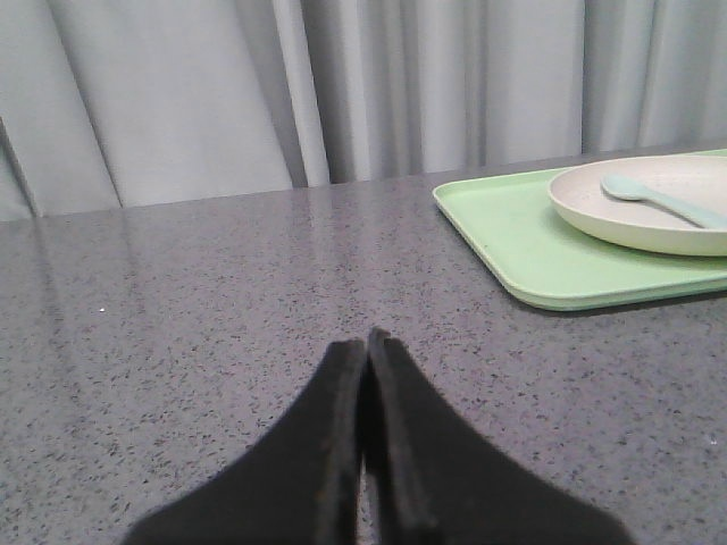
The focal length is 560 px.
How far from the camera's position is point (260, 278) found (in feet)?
1.36

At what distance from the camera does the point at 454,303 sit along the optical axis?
1.141 ft

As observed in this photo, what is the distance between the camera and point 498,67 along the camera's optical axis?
2.077 ft

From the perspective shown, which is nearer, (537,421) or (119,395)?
(537,421)

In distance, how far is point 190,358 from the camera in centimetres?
31.6

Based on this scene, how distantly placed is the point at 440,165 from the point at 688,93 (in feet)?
0.98

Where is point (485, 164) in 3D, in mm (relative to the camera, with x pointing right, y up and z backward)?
(148, 101, -679)

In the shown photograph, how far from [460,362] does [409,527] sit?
0.23 m

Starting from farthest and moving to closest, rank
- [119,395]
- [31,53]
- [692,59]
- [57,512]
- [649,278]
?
[692,59]
[31,53]
[649,278]
[119,395]
[57,512]

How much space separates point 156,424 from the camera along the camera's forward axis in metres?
0.26

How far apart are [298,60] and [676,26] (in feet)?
1.38

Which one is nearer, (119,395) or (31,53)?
(119,395)

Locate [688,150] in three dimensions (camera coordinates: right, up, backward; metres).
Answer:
(0.383, 0.114, -0.664)

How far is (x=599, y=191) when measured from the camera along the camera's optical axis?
19.58 inches

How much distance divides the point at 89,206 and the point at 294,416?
2.063ft

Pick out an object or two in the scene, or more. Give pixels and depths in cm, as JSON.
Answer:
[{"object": "tray", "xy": [511, 233], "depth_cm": 44.5}]

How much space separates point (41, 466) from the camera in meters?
0.24

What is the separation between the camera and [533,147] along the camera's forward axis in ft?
2.20
